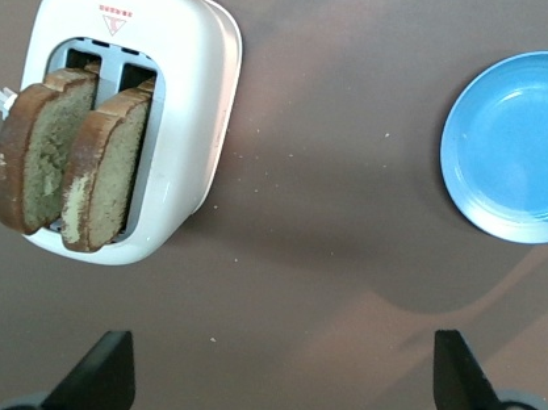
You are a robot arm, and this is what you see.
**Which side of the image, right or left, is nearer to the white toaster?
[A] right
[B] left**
[B] left

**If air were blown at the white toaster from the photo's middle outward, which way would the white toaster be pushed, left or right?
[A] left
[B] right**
[A] left

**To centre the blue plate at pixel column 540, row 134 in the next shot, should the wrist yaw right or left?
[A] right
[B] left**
[A] right

